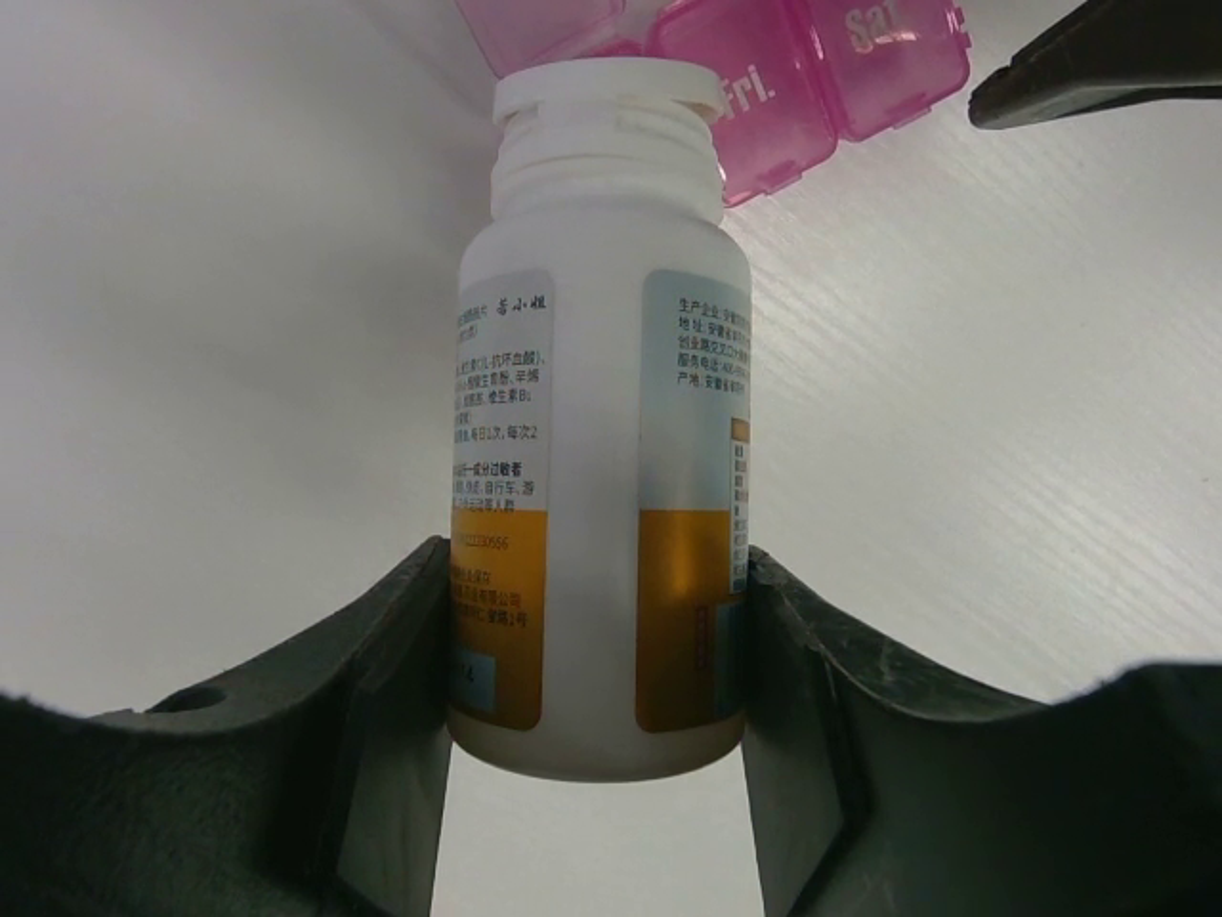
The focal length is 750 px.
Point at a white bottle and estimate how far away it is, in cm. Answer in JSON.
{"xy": [604, 373], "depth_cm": 10.6}
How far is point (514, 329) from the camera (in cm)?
10.9
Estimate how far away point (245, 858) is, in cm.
6.1
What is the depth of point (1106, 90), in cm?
9.7
